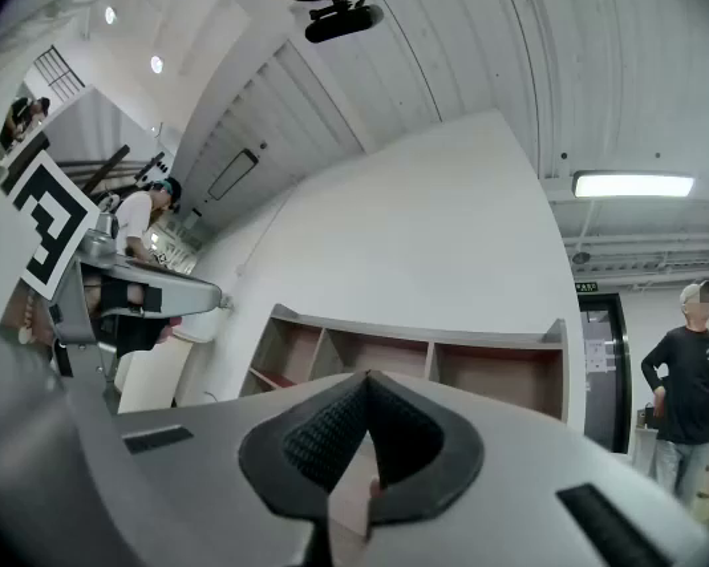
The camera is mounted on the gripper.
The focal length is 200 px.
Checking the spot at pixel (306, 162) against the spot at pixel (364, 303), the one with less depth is the spot at pixel (364, 303).
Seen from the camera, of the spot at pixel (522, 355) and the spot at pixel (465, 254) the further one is the spot at pixel (465, 254).
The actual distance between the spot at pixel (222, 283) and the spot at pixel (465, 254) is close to 201.0 centimeters.
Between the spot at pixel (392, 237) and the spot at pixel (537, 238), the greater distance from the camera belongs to the spot at pixel (392, 237).
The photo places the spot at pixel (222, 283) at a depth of 175.9 centimeters.
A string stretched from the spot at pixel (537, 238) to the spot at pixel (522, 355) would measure 38.8 centimeters.
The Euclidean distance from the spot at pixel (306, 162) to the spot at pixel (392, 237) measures 168.8 centimeters.
